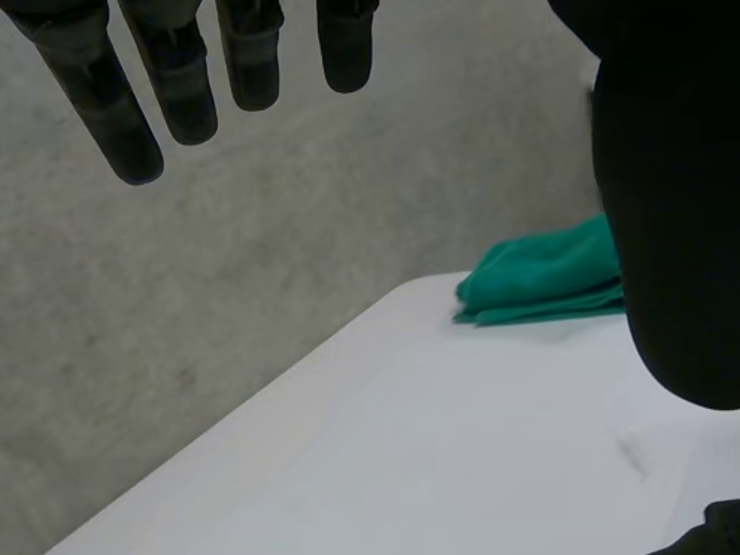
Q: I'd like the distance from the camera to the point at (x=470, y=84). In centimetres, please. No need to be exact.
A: 123 cm
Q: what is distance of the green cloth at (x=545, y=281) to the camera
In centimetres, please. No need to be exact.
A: 63 cm
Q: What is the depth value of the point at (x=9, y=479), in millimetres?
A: 561 mm
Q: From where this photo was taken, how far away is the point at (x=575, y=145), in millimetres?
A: 1585 mm
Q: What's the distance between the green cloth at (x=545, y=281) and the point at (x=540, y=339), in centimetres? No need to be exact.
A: 7 cm
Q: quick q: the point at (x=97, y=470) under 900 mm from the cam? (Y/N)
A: Y
